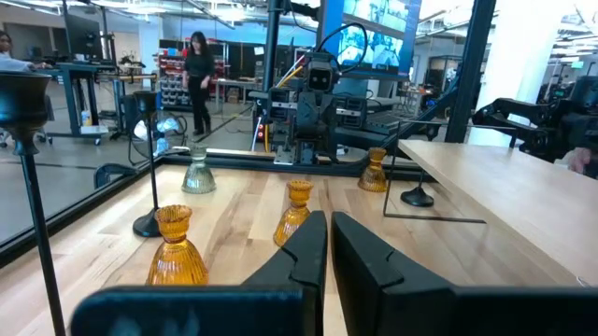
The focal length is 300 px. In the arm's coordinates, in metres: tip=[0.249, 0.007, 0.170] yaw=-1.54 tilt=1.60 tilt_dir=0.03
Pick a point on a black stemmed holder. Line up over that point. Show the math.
Black stemmed holder: pixel (23, 102)
Spot straight below the gripper: below the picture
Offset right in the picture ≈ -0.177 m
Offset up in the picture ≈ 0.081 m
Picture right, in the arm's axes = (cos(yaw), sin(yaw)) = (cos(-1.54), sin(-1.54)) = (0.031, -1.000)
Picture up, in the arm's axes = (-sin(yaw), cos(yaw)) = (1.000, 0.031)
Move = offset right × picture right + offset up × picture up = -0.177 × (0.031, -1.000) + 0.081 × (1.000, 0.031) = (0.076, 0.180) m
New position = tip + move = (0.249, 0.007) + (0.076, 0.180) = (0.325, 0.187) m
Distance to move = √(0.076² + 0.180²) = 0.195 m
Lined up to begin with (within 0.02 m)? 0.195 ≥ 0.02, so no
